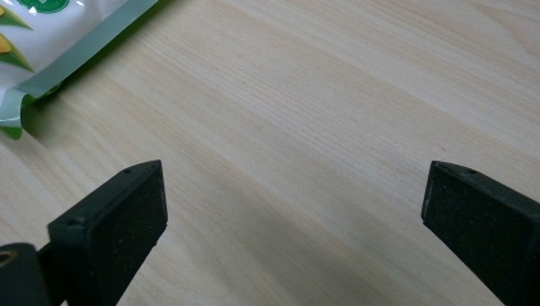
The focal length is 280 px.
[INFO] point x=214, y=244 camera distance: 130 millimetres
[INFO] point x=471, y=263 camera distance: 74 millimetres
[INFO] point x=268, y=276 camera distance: 123 millimetres
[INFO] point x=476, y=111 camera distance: 136 millimetres
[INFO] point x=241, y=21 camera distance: 170 millimetres
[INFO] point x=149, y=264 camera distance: 130 millimetres
